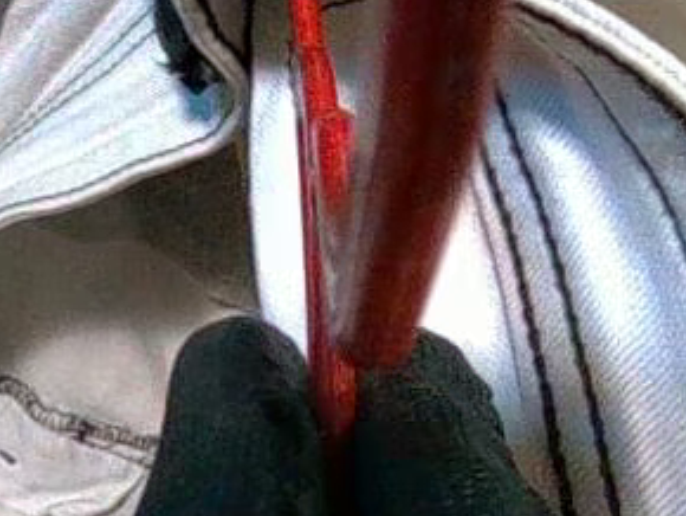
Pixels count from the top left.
<question>Give me the range from the camera to pixel (526, 356). No need to be exact. Reply in plain English.</question>
<answer>The camera depth at pixel (526, 356) is 106mm.</answer>
<question>Pick the farther one: pixel (408, 415) or pixel (505, 150). Reply in plain English.</question>
<answer>Between pixel (505, 150) and pixel (408, 415), the one that lies farther from the camera is pixel (505, 150).</answer>
<question>Estimate the distance from the camera to pixel (642, 391). No need to be exact. Reply in plain English.</question>
<answer>Pixel (642, 391) lies at roughly 101mm from the camera.</answer>
<question>Could you estimate how far pixel (677, 320) is from the camera? No need to be exact. Reply in plain English.</question>
<answer>Pixel (677, 320) lies at roughly 98mm from the camera.</answer>
<question>Camera distance of pixel (545, 427)? No need to be exact. Reply in plain English.</question>
<answer>The estimated depth of pixel (545, 427) from the camera is 103mm.</answer>
<question>Please compute the straight-line distance between pixel (677, 320) and pixel (592, 249). No need to be exact. Reply in plain English.</question>
<answer>Measured in 3D, the distance from pixel (677, 320) to pixel (592, 249) is 12mm.</answer>
<question>At what distance from the camera does pixel (592, 249) appear? No need to be exact. Reply in plain English.</question>
<answer>Pixel (592, 249) is at a depth of 104mm.</answer>
<question>How distant is pixel (526, 356) from pixel (408, 415)? No need to be exact. Reply in plain English.</question>
<answer>The Euclidean distance from pixel (408, 415) to pixel (526, 356) measures 37mm.</answer>
